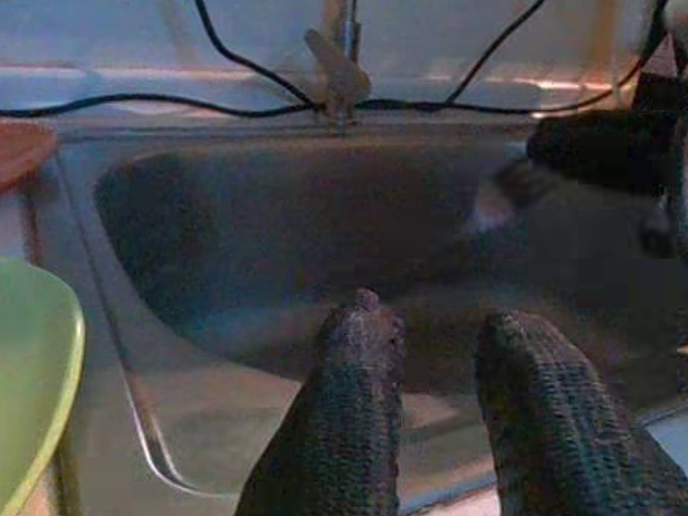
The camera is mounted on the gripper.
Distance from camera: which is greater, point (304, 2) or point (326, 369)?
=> point (304, 2)
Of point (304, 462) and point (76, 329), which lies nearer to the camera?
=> point (304, 462)
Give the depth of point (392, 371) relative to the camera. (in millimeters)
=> 82
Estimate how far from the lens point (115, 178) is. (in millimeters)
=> 434
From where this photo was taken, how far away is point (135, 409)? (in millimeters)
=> 187
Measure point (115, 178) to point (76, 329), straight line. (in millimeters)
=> 263
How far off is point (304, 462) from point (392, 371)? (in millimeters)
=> 21
